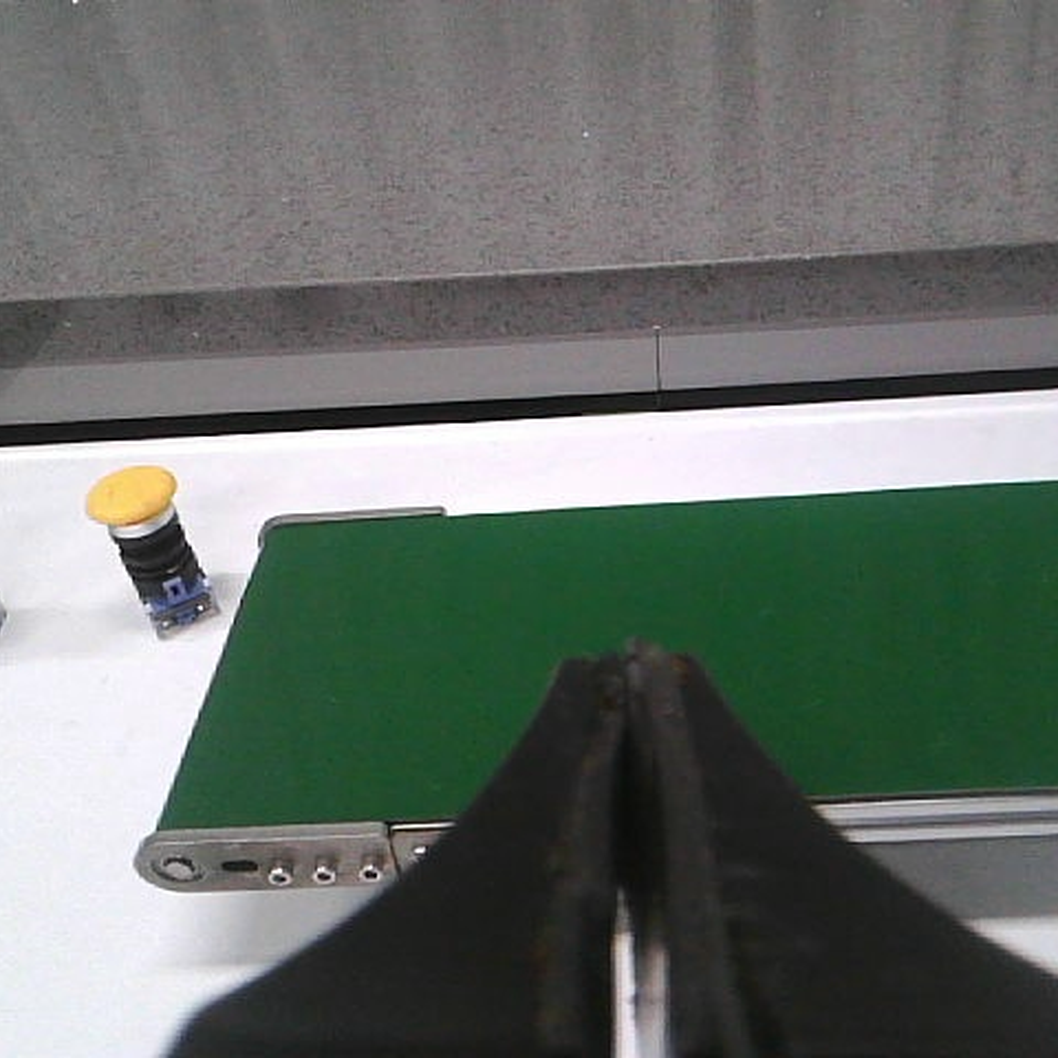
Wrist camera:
<question>Exceeds 60 mm in width: the yellow button at x=128, y=497?</question>
<answer>no</answer>
<question>What's the depth to the yellow button at x=128, y=497?</question>
<answer>473 mm</answer>
